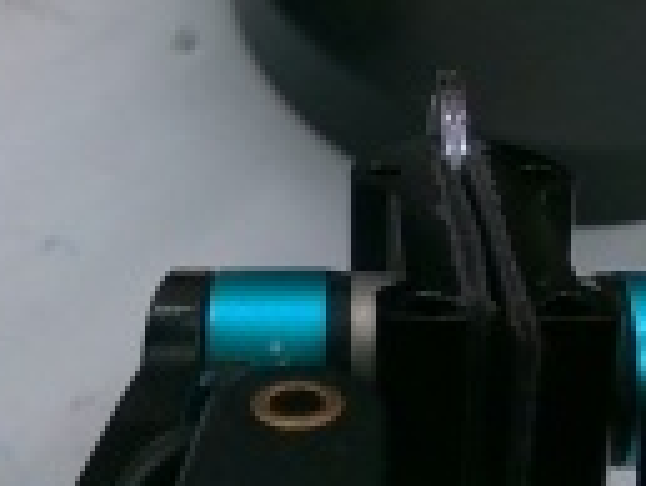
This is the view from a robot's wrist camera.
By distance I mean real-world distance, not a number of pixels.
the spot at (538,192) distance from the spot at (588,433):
28 mm.
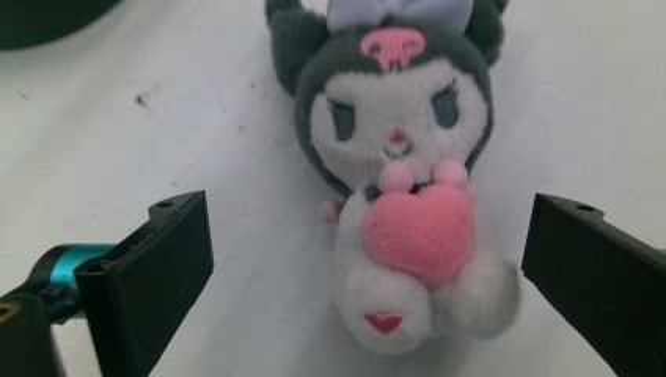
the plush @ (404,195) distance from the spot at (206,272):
59 mm.
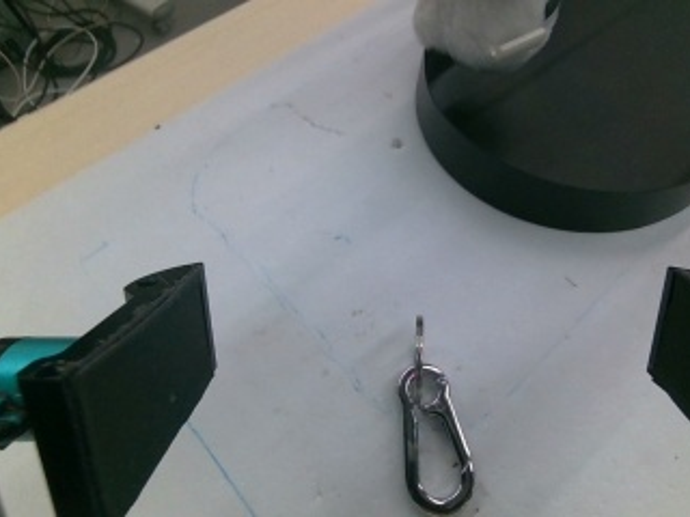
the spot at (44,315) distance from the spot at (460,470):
176 mm.
